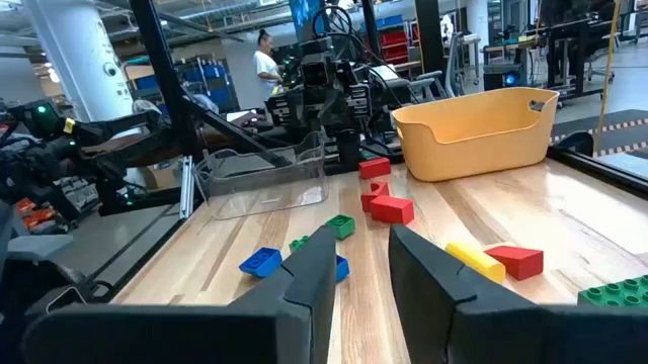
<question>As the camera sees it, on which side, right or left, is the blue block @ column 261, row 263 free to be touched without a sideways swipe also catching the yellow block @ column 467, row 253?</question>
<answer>Left</answer>
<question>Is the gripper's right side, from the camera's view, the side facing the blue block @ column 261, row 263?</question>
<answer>No</answer>
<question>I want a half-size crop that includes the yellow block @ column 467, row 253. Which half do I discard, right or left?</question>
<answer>Left</answer>
